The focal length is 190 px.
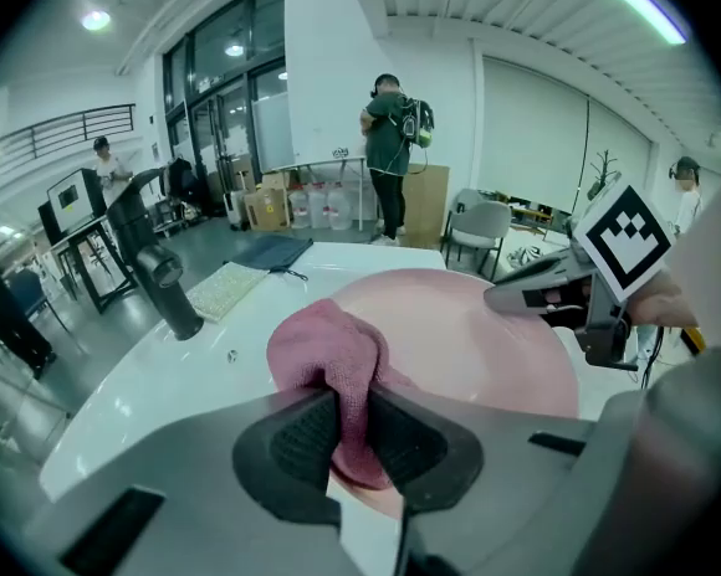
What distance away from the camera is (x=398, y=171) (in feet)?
5.075

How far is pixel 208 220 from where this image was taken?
112.27 inches

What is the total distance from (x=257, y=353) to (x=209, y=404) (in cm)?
7.5

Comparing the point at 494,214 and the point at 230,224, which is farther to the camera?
the point at 230,224

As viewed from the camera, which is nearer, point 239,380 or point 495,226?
point 239,380

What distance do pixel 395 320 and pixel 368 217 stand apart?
2.284 meters

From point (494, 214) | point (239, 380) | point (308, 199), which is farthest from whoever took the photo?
point (308, 199)

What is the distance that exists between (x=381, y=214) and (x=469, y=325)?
229.2 cm

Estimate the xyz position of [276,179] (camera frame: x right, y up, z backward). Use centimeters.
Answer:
(-101.1, 134.1, -201.3)

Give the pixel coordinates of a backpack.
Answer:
[420, 122]

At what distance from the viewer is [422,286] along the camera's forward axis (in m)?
0.241

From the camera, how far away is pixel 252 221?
208.3 cm

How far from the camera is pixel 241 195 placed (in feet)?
6.545

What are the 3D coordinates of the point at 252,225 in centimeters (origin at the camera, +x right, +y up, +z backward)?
(-133.8, 79.7, -211.0)

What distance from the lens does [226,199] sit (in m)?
1.972

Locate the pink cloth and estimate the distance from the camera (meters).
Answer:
(325,348), 0.098 meters

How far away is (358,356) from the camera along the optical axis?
0.322ft

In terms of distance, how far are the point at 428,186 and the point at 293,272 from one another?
236.1 centimetres

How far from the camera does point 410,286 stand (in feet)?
0.789

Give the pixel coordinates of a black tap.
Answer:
[156,268]
